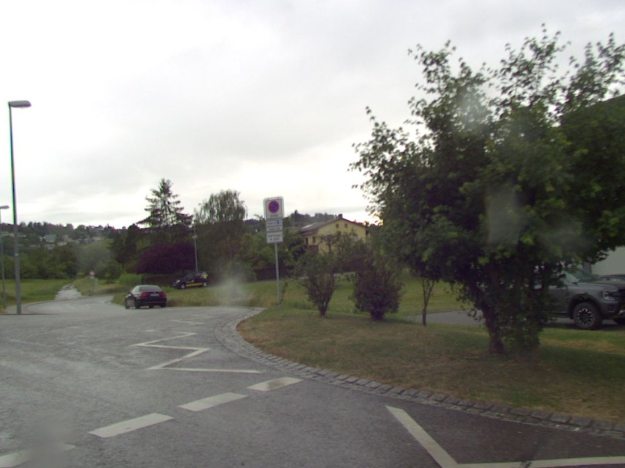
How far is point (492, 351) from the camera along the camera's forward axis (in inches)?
315

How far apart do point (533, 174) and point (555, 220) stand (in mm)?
630

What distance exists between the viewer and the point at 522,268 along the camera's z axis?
298 inches

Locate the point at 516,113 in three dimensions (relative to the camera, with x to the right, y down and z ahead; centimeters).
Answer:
(232, -133, 664)

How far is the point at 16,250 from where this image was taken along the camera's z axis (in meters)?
20.9

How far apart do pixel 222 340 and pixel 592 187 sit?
668cm

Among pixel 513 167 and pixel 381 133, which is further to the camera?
pixel 381 133

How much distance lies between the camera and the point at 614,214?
619 centimetres

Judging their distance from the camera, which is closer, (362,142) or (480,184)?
(480,184)

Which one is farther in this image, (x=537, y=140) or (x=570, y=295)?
(x=570, y=295)

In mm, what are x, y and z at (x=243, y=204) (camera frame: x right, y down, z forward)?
(-9431, -3882, 76367)

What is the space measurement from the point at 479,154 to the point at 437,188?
1.96 ft

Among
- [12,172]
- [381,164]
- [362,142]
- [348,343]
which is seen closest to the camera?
[362,142]

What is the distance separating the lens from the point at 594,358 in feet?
24.0

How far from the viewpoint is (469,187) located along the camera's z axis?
6242 millimetres

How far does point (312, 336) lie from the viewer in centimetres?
1013

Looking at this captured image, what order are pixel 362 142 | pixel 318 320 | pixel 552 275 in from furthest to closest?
1. pixel 318 320
2. pixel 362 142
3. pixel 552 275

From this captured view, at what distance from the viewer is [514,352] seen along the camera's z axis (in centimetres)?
784

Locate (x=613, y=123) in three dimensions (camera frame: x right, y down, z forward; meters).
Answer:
(3.07, -1.09, 5.99)

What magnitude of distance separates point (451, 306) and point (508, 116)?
25.2m

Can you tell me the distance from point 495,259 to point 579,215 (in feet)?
4.47

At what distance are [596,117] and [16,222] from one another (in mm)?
20672

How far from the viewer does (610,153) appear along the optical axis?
238 inches
